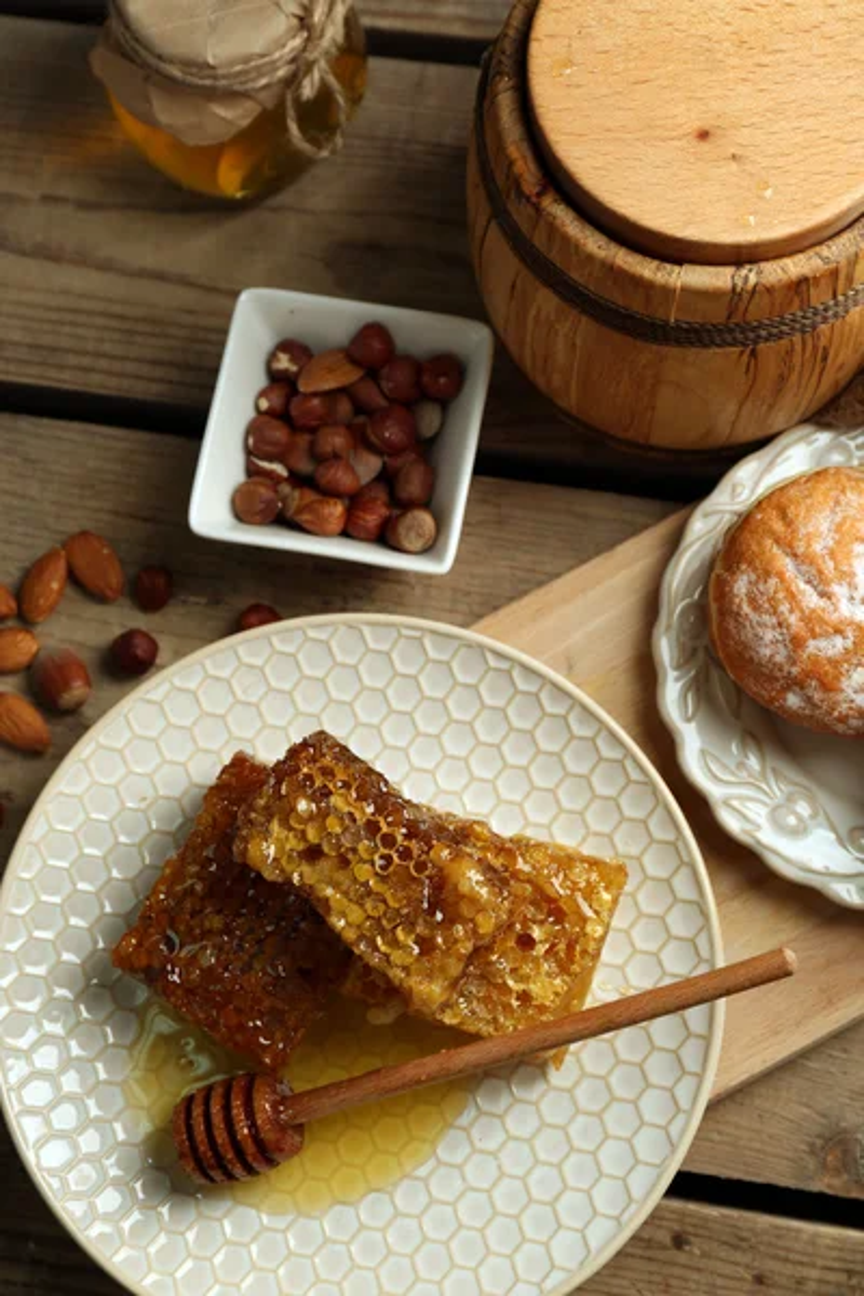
To grasp the white square bowl, what opening width is needed? Report lengths in metres. Answer in JSON.
Answer:
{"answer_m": 0.081}
Give me the width of the honeycomb piece seen at (430, 893), please. Report lengths in metres. Answer in JSON.
Answer:
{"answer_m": 0.052}
How far is the honeycomb piece seen at (430, 893) away from the wooden honey dipper seen at (279, 1113)? Report lengths in metres. Answer in JSON.
Answer:
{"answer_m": 0.077}
